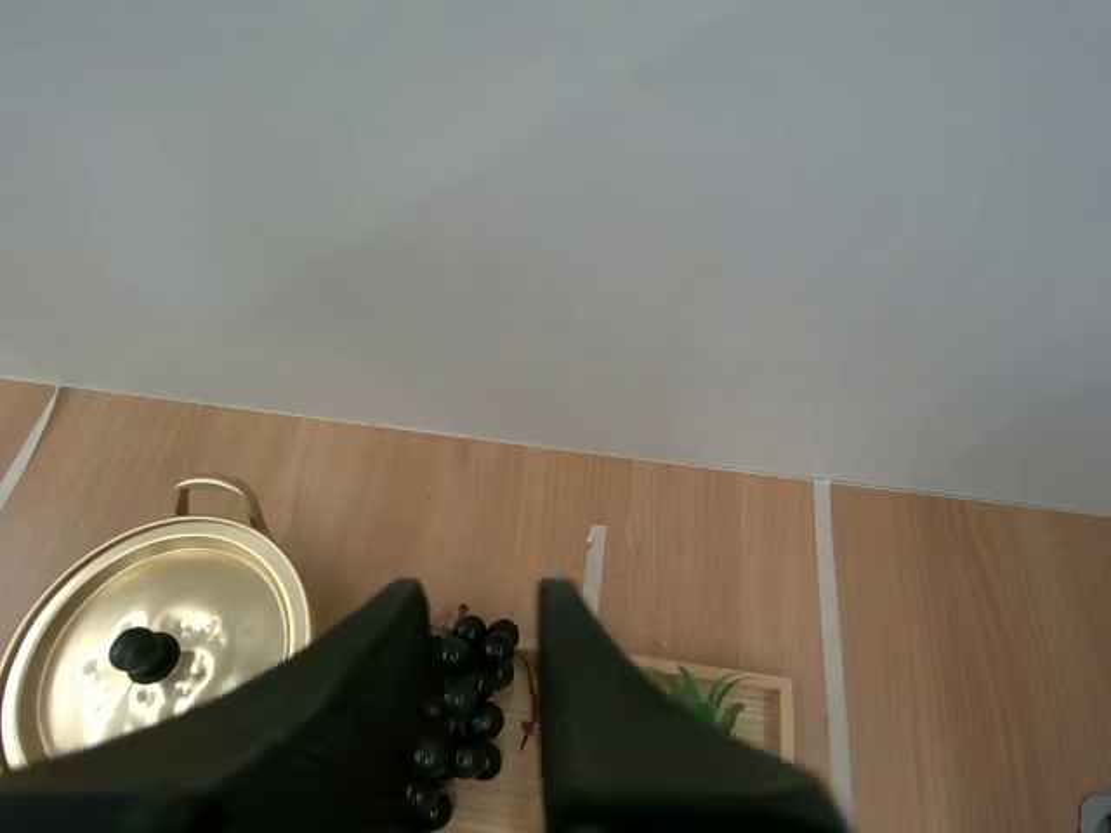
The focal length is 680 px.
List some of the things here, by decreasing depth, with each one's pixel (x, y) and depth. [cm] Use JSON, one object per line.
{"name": "wooden tray", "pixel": [509, 802], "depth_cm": 39.7}
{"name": "gold metal pot", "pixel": [162, 620], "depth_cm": 38.8}
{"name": "green plant", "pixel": [709, 708], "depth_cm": 37.3}

